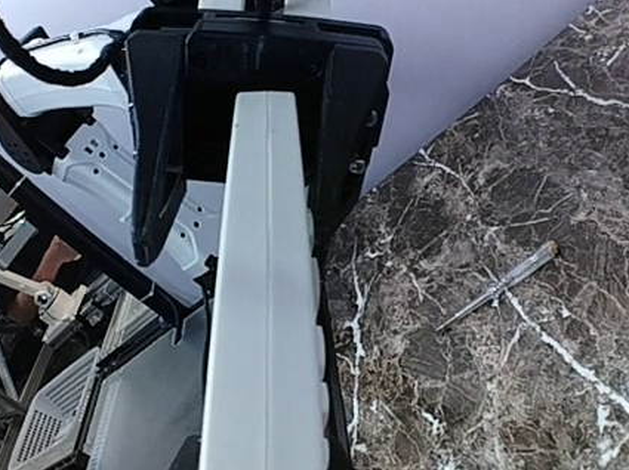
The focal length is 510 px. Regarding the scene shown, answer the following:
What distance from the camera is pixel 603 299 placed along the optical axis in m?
0.35

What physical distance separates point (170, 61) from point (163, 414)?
0.63m

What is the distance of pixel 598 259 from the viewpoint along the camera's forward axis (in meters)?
0.37

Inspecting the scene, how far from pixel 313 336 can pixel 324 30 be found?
130mm

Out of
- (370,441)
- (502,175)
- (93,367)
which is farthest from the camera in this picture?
(93,367)

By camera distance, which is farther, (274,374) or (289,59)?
(289,59)

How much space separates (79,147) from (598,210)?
0.49 meters

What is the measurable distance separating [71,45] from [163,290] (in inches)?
21.87

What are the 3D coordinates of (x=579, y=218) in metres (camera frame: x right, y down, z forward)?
(0.237, -0.012, 0.413)

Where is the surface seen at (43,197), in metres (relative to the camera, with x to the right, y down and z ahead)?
(-0.420, -0.055, 0.709)

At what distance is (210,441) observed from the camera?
71mm

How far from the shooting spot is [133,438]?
2.258ft

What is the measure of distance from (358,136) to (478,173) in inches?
17.24

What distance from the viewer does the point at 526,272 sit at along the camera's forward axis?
1.372 feet

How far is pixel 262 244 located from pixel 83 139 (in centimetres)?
43.1

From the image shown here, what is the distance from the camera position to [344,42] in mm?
165

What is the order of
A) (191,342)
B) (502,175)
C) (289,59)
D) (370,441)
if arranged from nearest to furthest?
1. (289,59)
2. (370,441)
3. (502,175)
4. (191,342)

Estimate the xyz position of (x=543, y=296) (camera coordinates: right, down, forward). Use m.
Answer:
(0.191, 0.053, 0.393)

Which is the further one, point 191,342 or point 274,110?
point 191,342

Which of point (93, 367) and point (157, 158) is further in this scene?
point (93, 367)

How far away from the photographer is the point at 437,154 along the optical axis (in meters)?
0.64

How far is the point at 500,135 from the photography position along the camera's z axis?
0.57 m

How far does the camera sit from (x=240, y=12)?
6.97 inches
